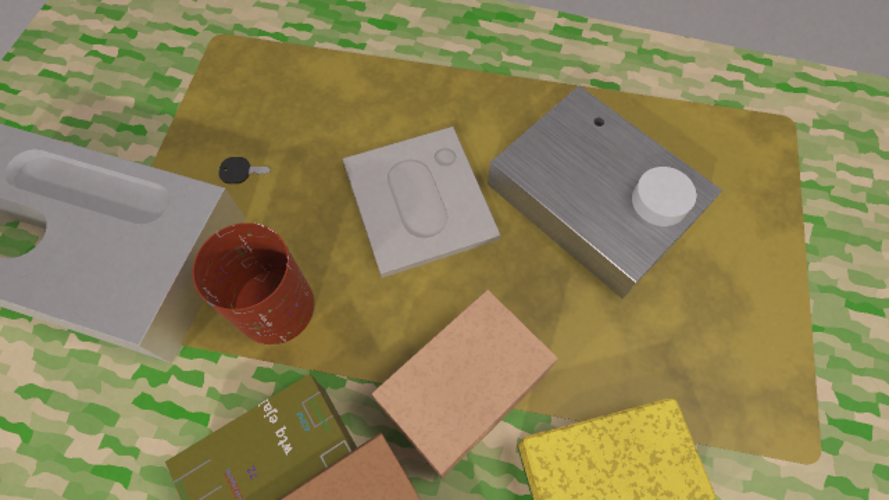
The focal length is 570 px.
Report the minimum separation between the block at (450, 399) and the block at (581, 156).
3.5 in.
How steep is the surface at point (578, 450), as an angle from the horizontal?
0 degrees.
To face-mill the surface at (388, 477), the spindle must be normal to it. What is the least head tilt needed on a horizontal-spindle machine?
72 degrees.
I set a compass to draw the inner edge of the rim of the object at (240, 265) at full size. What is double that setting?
2.4 in.
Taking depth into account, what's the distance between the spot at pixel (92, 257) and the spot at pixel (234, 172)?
5.3 in.
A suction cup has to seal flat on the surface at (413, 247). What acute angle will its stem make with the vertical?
0 degrees.
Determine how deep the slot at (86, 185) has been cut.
0.4 in.
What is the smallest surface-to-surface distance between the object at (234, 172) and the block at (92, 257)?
1.0 in.
